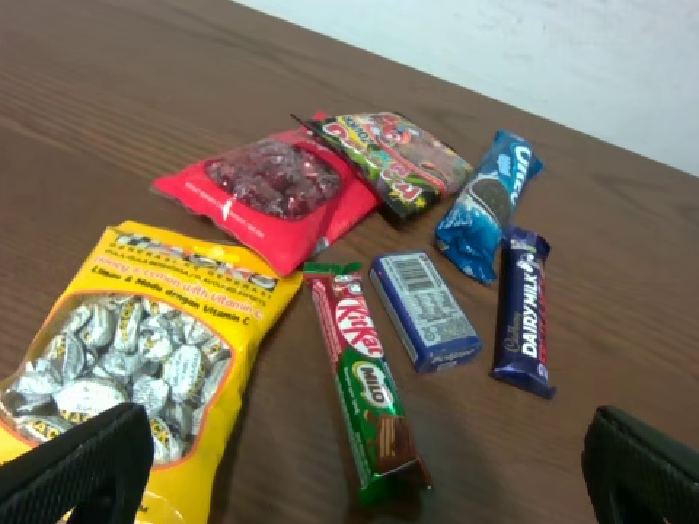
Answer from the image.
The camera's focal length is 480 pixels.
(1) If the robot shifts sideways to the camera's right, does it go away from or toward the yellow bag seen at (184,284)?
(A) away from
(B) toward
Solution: (A) away from
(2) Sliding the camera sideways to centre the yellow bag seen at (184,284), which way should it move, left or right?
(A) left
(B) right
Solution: (A) left
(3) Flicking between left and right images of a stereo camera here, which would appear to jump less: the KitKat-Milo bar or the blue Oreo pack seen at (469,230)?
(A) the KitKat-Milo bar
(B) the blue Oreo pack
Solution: (B) the blue Oreo pack
